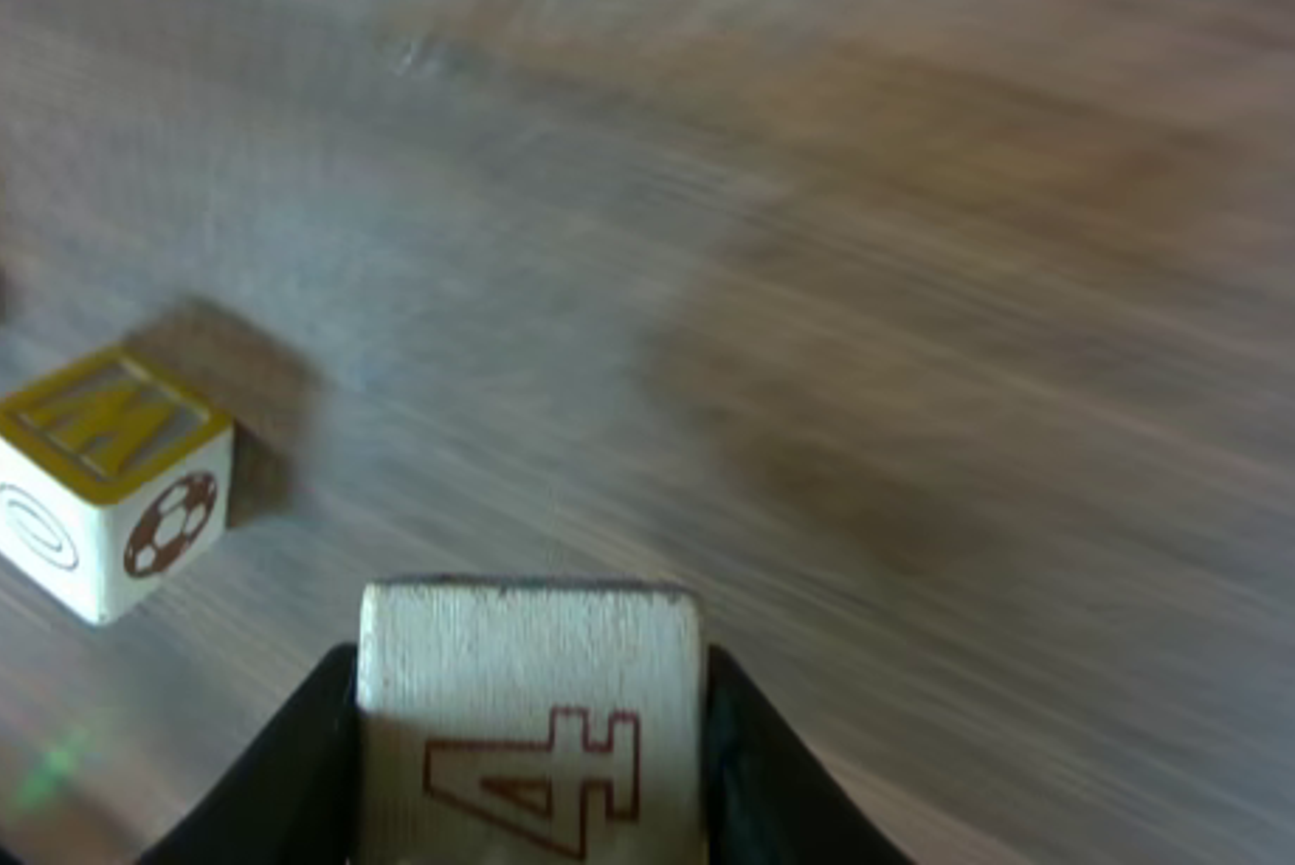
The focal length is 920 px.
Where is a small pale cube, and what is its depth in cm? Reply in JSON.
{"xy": [530, 677], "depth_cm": 7.5}
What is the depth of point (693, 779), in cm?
7.4
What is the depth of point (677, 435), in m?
0.12
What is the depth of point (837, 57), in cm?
9.0
